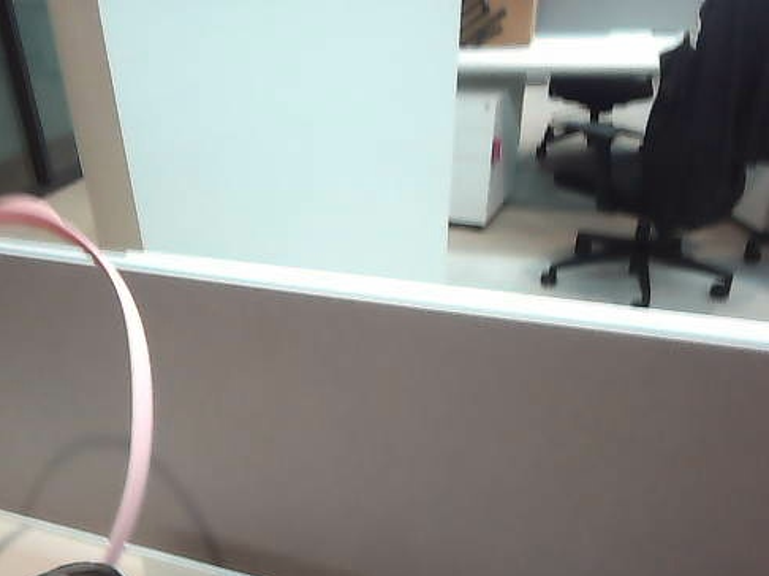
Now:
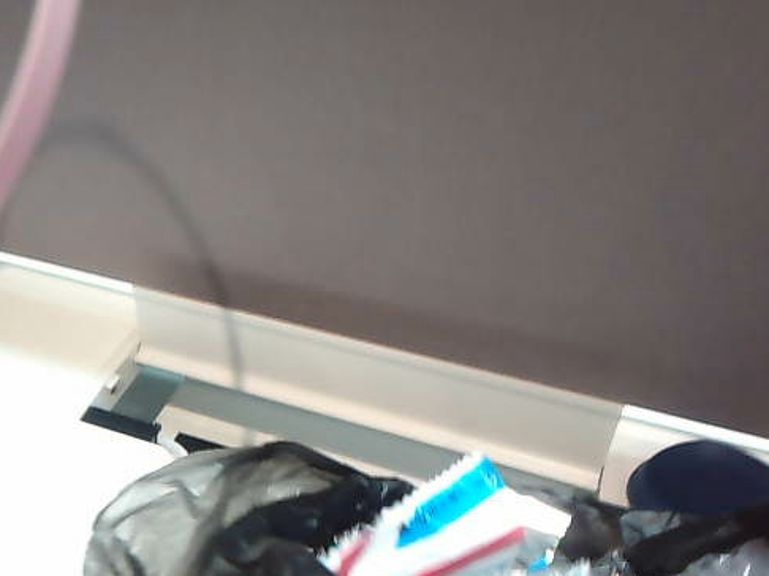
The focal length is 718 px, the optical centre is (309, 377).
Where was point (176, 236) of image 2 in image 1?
[181, 515]
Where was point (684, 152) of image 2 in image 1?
[563, 487]
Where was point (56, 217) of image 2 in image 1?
[81, 496]
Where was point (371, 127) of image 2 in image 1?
[334, 453]
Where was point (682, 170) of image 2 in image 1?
[565, 498]
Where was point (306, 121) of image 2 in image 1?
[285, 446]
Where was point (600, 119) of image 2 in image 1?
[500, 462]
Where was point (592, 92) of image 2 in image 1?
[491, 445]
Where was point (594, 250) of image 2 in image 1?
[512, 546]
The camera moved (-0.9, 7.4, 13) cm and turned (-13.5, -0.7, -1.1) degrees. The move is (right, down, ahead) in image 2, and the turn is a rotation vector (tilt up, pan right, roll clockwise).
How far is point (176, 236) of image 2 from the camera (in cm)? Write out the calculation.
Match in image 1: (181, 515)
Lens distortion: small
Without the rotation = (181, 515) rotated by (13.5, 0.7, 1.1) degrees = (191, 342)
Parallax in y = 342 - 236 = 106 px
Pixels from centre = 342 - 377 = -35 px
Depth = (focal length · move down - pixels from centre · move ahead) / parallax = (718 · 7.4 - (-35) · 13) / 106 = (5313.2 - (-455)) / 106 = 5768.2 / 106 = 54.4 cm
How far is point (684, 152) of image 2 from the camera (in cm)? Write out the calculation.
Match in image 1: (563, 487)
Lens distortion: small
Without the rotation = (563, 487) rotated by (13.5, 0.7, 1.1) degrees = (570, 322)
Parallax in y = 322 - 152 = 170 px
Pixels from centre = 322 - 377 = -55 px
Depth = (focal length · move down - pixels from centre · move ahead) / parallax = (718 · 7.4 - (-55) · 13) / 170 = (5313.2 - (-715)) / 170 = 6028.2 / 170 = 35.5 cm
